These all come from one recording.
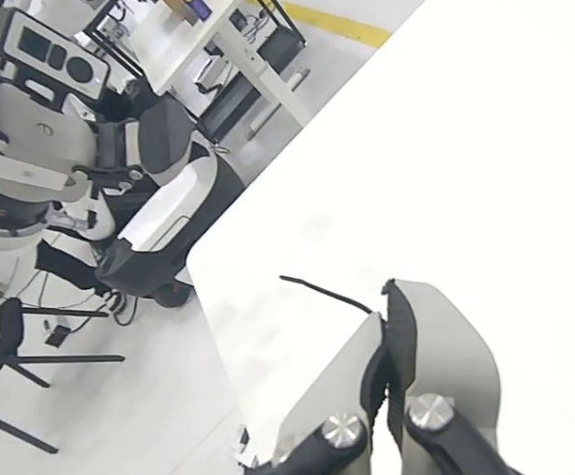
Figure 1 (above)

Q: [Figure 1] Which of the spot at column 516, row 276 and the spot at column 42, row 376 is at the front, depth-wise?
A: spot at column 516, row 276
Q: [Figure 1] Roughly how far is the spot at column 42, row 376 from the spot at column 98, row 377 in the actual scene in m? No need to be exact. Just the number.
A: 0.7
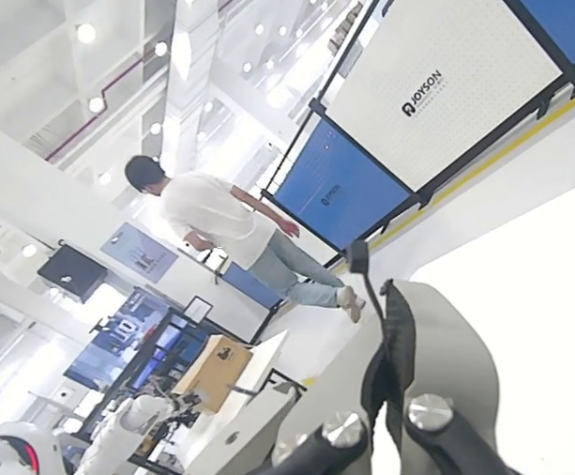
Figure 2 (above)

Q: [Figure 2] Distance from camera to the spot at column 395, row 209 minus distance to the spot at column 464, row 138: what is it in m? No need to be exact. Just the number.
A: 0.8
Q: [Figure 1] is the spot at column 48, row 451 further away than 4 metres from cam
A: No.
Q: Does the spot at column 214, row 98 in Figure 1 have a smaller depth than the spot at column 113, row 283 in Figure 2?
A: Yes.
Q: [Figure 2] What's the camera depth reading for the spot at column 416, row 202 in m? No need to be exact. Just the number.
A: 3.3
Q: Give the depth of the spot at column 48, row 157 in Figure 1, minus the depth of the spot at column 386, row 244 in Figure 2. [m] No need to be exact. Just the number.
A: -3.0
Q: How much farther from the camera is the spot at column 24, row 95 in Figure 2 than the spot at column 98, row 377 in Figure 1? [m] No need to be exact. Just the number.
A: 4.2
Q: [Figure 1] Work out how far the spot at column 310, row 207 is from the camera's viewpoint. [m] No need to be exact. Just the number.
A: 0.6
